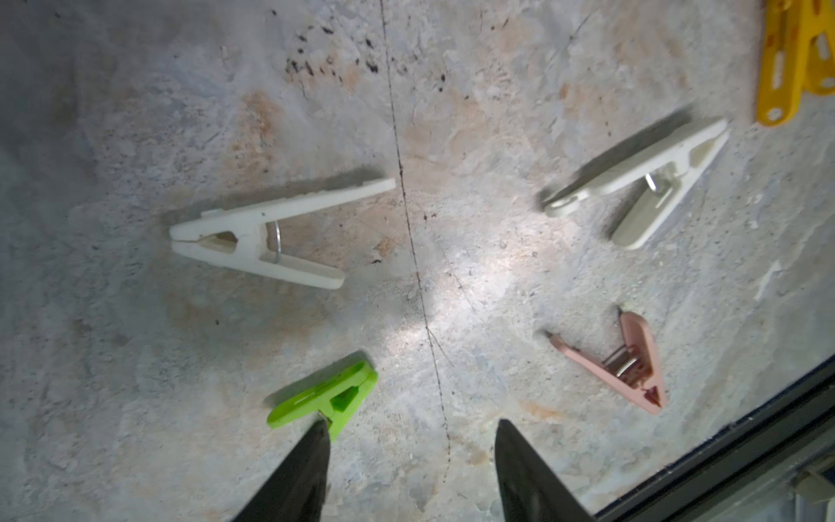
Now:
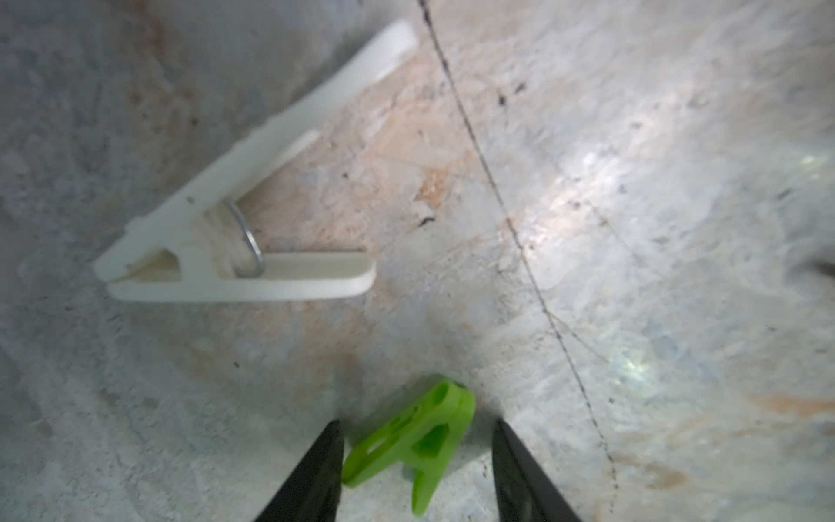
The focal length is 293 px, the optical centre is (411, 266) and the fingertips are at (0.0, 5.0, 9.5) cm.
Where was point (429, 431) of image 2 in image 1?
[345, 390]
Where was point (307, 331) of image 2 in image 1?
[281, 309]
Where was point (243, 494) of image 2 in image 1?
[161, 444]
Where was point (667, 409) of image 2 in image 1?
[480, 403]
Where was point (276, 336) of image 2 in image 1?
[258, 307]
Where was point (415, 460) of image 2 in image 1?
[329, 411]
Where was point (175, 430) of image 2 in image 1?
[128, 369]
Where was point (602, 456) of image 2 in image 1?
[443, 434]
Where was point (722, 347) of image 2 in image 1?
[507, 368]
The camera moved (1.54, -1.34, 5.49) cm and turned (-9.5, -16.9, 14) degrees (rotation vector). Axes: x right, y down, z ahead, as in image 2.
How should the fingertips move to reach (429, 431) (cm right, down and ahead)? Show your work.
Same point in image 1: (345, 390)
Lens distortion: small
Corrected for the turn = (345, 390) rotated by (9.5, 16.9, -14) degrees = (457, 337)
Disparity in y = 337 - 431 = -94 px
Pixels from centre = 337 - 266 = 71 px
Depth = (focal length * move down - pixels from centre * move ahead) / disparity = (293 * (-1.34) - 71 * 5.49) / (-94) = (-392.62 - 389.79) / (-94) = -782.41 / (-94) = 8.3 cm
Right of the camera ~ 0.5 cm
Down from the camera ~ 4.4 cm
Offset = (right, down, depth) - fingertips = (0.5, 4.4, 8.3) - (0.0, 5.0, 9.5) = (0.5, -0.6, -1.2) cm
If I closed now, would that point be between the fingertips? maybe
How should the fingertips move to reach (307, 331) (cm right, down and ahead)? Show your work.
Same point in image 1: (281, 309)
Lens distortion: small
Corrected for the turn = (281, 309) rotated by (9.5, 16.9, -14) degrees = (383, 276)
Disparity in x = 383 - 307 = 76 px
Pixels from centre = 383 - 411 = -28 px
Depth = (focal length * move right - pixels from centre * move ahead) / disparity = (293 * 1.54 - (-28) * 5.49) / 76 = (451.22 - (-153.72)) / 76 = 604.94 / 76 = 8.0 cm
Right of the camera = (x - centre x) * depth / focal length = (307 - 411) * 8.0 / 293 = -2.8 cm
Down from the camera = (y - centre y) * depth / focal length = (331 - 266) * 8.0 / 293 = 1.8 cm
Offset = (right, down, depth) - fingertips = (-2.8, 1.8, 8.0) - (0.0, 5.0, 9.5) = (-2.8, -3.2, -1.5) cm
If I closed now, would that point be between the fingertips? no
